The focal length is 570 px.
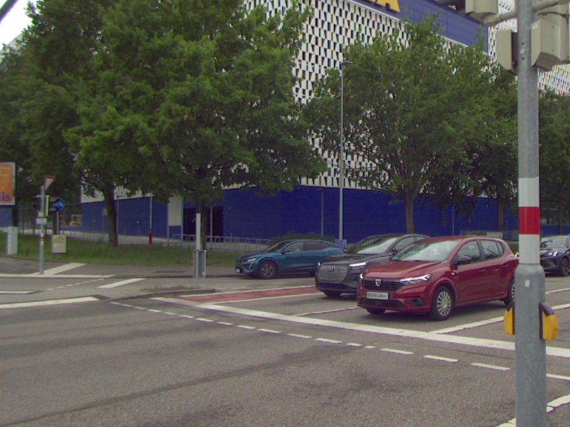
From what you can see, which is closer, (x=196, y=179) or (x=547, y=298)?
(x=547, y=298)

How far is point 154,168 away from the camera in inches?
1151

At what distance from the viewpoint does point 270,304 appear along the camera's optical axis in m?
12.4

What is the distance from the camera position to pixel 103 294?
48.4ft

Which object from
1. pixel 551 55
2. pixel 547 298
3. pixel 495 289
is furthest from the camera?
pixel 547 298

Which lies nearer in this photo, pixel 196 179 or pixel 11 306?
pixel 11 306

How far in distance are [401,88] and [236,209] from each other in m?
25.0

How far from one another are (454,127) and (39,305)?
23.5m

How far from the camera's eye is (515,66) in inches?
118

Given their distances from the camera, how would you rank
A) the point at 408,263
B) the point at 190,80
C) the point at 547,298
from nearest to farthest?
the point at 408,263 < the point at 547,298 < the point at 190,80

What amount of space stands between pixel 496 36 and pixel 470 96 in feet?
107

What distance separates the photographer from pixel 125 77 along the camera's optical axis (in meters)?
29.3

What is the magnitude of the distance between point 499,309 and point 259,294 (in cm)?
600

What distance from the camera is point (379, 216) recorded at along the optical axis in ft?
173

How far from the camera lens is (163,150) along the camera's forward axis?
2605cm

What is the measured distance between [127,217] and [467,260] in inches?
2367

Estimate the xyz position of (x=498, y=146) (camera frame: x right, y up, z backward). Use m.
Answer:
(14.10, 4.29, -36.54)

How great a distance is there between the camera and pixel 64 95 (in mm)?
33100

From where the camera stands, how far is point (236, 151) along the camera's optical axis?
27254mm

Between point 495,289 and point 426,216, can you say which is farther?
point 426,216

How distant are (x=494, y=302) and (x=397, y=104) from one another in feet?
57.1

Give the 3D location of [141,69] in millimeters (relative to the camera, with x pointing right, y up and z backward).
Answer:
(-7111, 6953, -29201)

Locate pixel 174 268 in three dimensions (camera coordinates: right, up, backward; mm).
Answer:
(-4568, -2184, -24274)
